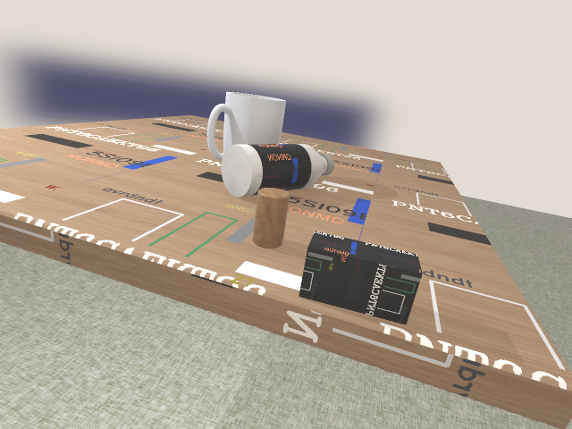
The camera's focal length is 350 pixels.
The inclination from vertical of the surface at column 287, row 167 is 17 deg.
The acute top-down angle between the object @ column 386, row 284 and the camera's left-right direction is 14 deg.
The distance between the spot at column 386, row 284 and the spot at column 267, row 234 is 11.0 cm.
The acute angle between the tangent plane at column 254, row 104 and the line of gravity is 0 deg.
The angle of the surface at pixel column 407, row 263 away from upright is 90 deg.
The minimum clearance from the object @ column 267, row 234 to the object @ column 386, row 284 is 4.8 cm.
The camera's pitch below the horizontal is 20 deg.
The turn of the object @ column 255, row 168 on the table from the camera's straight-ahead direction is 44 deg.
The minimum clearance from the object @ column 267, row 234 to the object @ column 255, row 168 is 8.2 cm.
